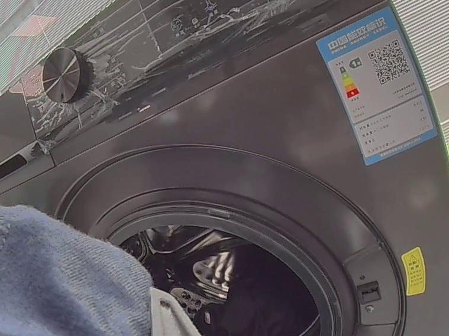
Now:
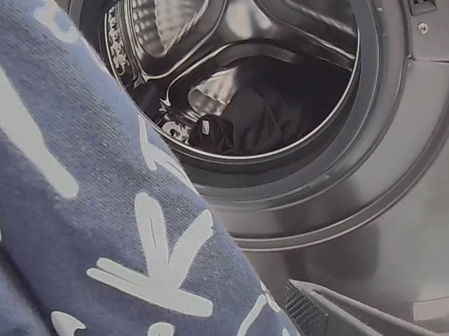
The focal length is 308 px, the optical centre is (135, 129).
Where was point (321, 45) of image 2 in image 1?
hidden
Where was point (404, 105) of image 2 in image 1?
out of view
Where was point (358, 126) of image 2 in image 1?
out of view
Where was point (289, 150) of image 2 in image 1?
out of view
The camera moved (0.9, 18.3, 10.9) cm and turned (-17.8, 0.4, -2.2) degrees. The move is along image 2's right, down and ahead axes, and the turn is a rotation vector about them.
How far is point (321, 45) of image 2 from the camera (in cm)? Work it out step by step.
Match in image 1: hidden, so can't triangulate
Depth by eye ≈ 45.8 cm
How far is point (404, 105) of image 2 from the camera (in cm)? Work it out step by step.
Match in image 1: out of view, so can't triangulate
Depth by eye ≈ 20.4 cm
